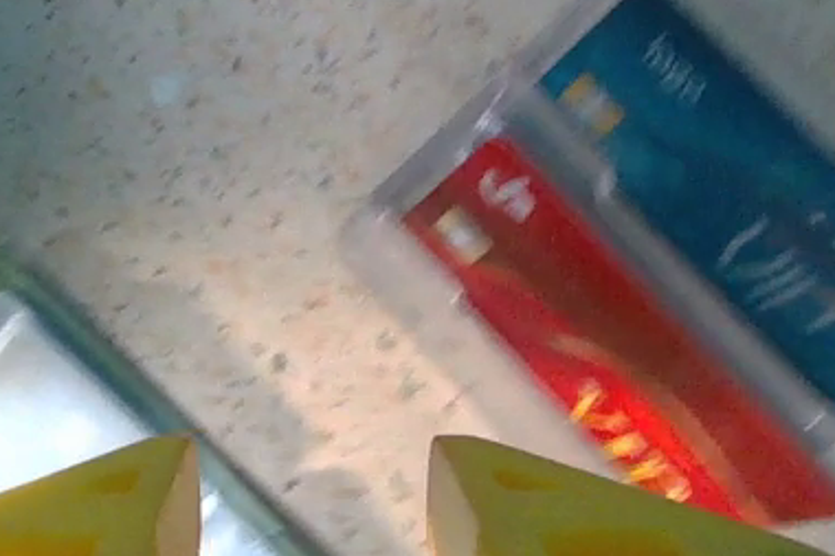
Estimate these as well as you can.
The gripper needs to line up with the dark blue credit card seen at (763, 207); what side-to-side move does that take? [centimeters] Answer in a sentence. I need to move sideways to line up with the dark blue credit card seen at (763, 207), and the move is 7.5 cm to the right.
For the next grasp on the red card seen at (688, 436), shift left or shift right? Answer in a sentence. For alignment with the red card seen at (688, 436), the direction of travel is right.
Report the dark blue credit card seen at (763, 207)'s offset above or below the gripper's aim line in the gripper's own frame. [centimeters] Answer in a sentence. In the gripper frame, the vertical correction needed to align with the dark blue credit card seen at (763, 207) is 0.3 cm up.
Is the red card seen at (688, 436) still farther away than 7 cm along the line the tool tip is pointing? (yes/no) No
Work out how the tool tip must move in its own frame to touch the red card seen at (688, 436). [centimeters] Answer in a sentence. It's 6.9 cm to the right, 4.1 cm down and 4.9 cm forward in the gripper's frame.
